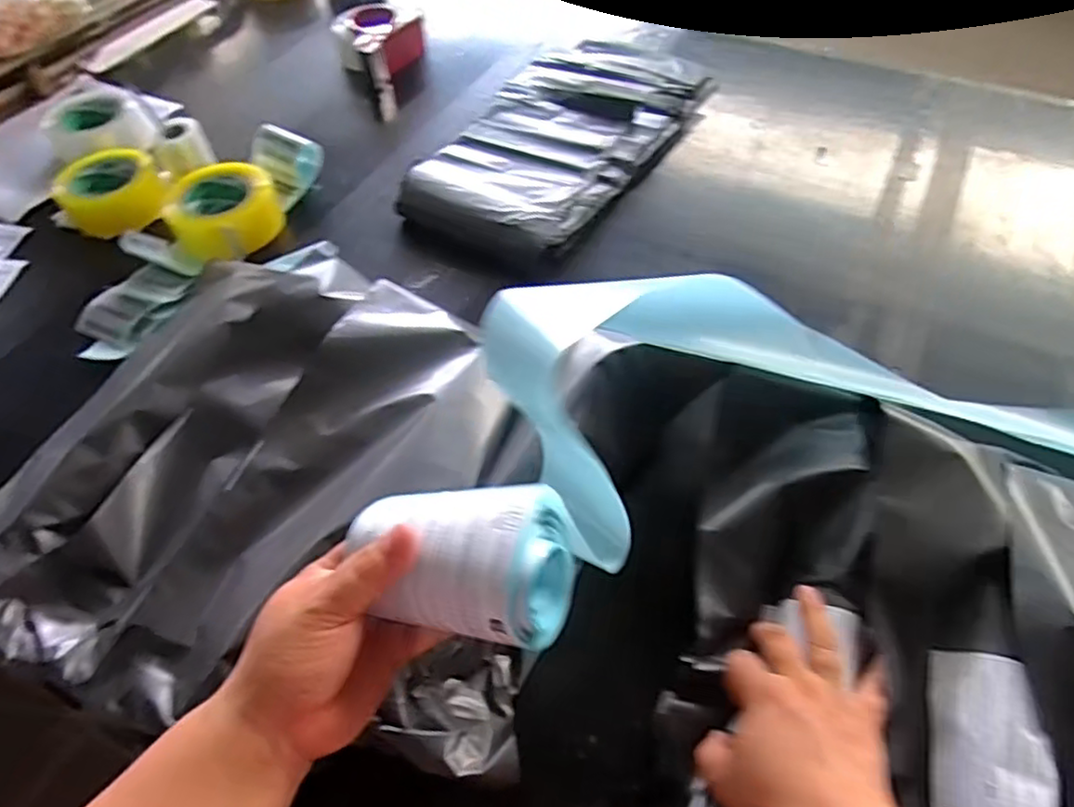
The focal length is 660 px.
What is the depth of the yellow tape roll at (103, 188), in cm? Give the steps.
Edge pixels: (51, 190), (168, 190)
True span ~ 14.3 cm
Span in pixels = 168 - 51 = 117 px
Distance = focal length * true span / span in pixels = 660 * 14.3 / 117 = 80.7 cm
